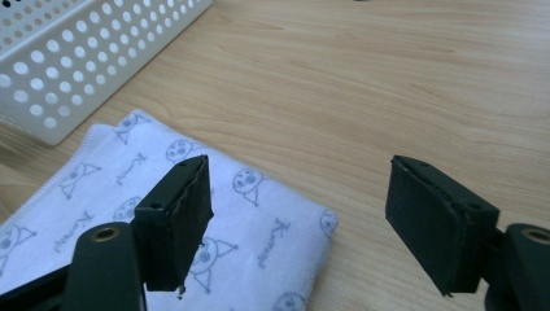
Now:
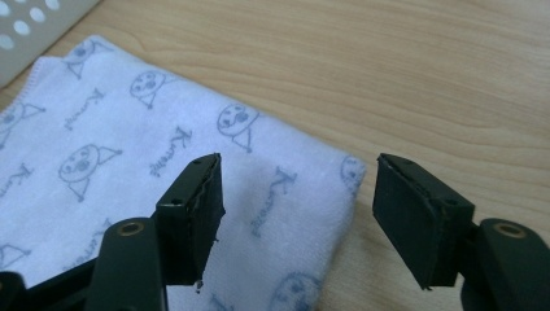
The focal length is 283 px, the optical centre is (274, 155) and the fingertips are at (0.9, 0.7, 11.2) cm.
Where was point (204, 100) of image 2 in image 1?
[222, 165]
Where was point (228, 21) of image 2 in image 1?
[238, 95]
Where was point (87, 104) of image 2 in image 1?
[133, 165]
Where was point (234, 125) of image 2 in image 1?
[245, 185]
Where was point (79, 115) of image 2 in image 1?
[127, 174]
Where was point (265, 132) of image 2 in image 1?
[268, 191]
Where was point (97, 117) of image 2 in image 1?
[141, 175]
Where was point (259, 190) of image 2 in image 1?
[264, 234]
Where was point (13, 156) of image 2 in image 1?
[78, 204]
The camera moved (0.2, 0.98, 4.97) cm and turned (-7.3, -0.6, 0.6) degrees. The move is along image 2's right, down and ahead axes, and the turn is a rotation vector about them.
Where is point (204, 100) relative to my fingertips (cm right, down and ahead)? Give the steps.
In image 1: (222, 165)
Lens distortion: small
Corrected for the turn = (222, 165) rotated by (7.3, 0.6, -0.6) degrees = (225, 129)
Parallax in y = 129 − 100 = 29 px
Pixels from centre = 129 − 155 = -26 px
Depth = (focal length × move down − pixels from centre × move ahead) ÷ parallax = (283 × 0.98 − (-26) × 4.97) ÷ 29 = (277.34 − (-129.22)) ÷ 29 = 406.56 ÷ 29 = 14.0 cm
Right of the camera = (x − centre x) × depth ÷ focal length = (204 − 274) × 14.0 ÷ 283 = -3.5 cm
Down from the camera = (y − centre y) × depth ÷ focal length = (100 − 155) × 14.0 ÷ 283 = -2.7 cm
Offset = (right, down, depth) − fingertips = (-3.5, -2.7, 14.0) − (0.9, 0.7, 11.2) = (-4.4, -3.4, 2.8) cm
Would the fingertips close on that exact spot? no
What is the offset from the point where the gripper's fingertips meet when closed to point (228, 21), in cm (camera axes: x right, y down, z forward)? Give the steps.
In image 1: (238, 95)
Lens distortion: small
Corrected for the turn = (238, 95) rotated by (7.3, 0.6, -0.6) degrees = (239, 57)
Parallax in y = 57 − 21 = 36 px
Pixels from centre = 57 − 155 = -98 px
Depth = (focal length × move down − pixels from centre × move ahead) ÷ parallax = (283 × 0.98 − (-98) × 4.97) ÷ 36 = (277.34 − (-487.06)) ÷ 36 = 764.4 ÷ 36 = 21.2 cm
Right of the camera = (x − centre x) × depth ÷ focal length = (228 − 274) × 21.2 ÷ 283 = -3.4 cm
Down from the camera = (y − centre y) × depth ÷ focal length = (21 − 155) × 21.2 ÷ 283 = -10.0 cm
Offset = (right, down, depth) − fingertips = (-3.4, -10.0, 21.2) − (0.9, 0.7, 11.2) = (-4.3, -10.7, 10.0) cm
Would the fingertips close on that exact spot? no
